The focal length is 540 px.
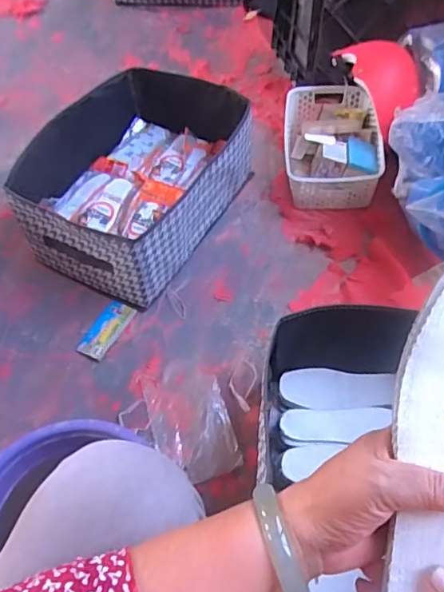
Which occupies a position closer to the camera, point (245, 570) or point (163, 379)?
point (245, 570)

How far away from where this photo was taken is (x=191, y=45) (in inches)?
61.14

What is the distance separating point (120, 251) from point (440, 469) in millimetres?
698

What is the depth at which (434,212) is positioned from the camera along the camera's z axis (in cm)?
91.4

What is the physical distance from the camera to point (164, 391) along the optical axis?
916 mm

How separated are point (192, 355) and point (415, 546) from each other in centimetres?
67.6

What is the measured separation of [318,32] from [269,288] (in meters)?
0.592

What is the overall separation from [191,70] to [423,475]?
54.65 inches

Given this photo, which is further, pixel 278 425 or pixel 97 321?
pixel 97 321

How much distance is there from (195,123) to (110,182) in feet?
0.748

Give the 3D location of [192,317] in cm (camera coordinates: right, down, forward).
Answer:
(-5.6, 4.2, 100.6)

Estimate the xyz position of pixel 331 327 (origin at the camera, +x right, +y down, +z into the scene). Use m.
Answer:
(0.170, 0.050, 0.827)

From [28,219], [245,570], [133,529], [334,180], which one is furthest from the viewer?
[334,180]

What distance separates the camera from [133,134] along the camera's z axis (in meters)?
1.249

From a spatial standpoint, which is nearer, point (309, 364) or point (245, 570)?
point (245, 570)

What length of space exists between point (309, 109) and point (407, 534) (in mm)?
1129

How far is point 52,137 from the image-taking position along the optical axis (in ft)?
3.504

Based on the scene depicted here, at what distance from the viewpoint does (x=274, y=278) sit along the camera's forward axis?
41.48 inches

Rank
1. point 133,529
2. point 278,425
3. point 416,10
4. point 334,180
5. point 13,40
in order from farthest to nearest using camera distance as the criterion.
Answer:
point 13,40
point 416,10
point 334,180
point 278,425
point 133,529

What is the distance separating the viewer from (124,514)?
34.7 centimetres

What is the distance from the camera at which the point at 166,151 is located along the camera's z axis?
1201 mm

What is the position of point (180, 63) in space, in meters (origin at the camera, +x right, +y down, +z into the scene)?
(-0.111, -0.618, 1.503)

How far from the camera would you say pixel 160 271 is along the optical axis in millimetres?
977
